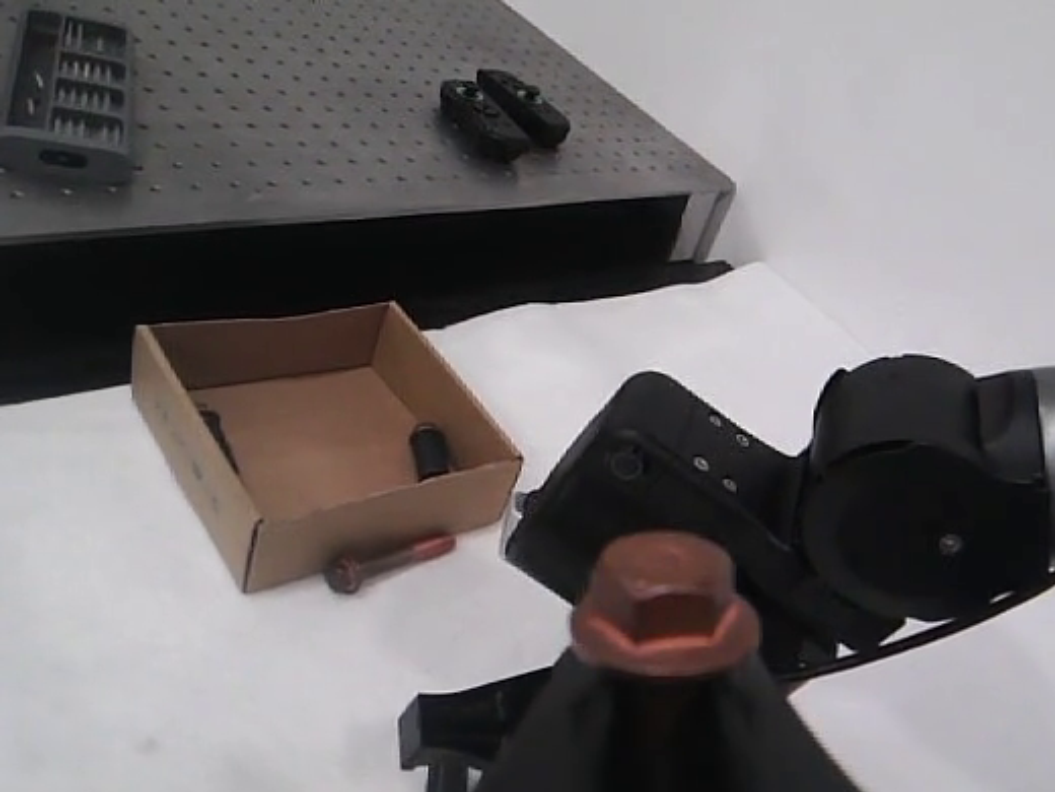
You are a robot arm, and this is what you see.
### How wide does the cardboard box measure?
approx. 15.7 cm

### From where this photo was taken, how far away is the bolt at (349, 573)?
approx. 49.1 cm

